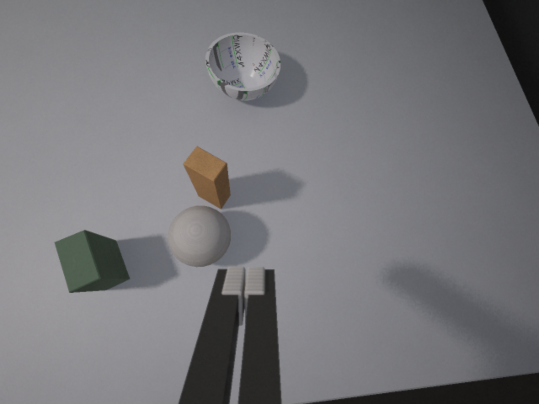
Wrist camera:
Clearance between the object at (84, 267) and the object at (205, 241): 5 centimeters
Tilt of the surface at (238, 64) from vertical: 42°
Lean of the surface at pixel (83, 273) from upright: 90°
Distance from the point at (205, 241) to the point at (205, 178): 5 centimeters
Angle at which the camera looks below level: 71°
